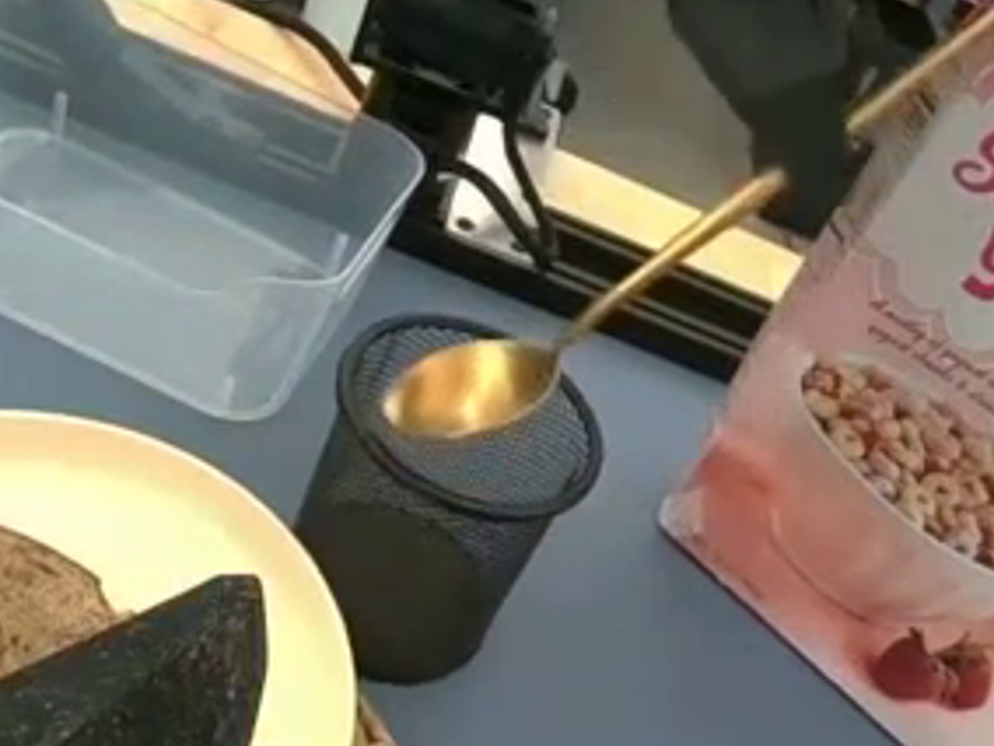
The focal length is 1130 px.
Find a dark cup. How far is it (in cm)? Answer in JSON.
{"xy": [425, 516], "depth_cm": 33.9}
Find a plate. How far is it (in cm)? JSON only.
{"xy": [75, 481], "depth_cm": 36.3}
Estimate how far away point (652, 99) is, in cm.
305.8
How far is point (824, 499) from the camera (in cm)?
45.6
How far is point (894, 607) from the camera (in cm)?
45.3
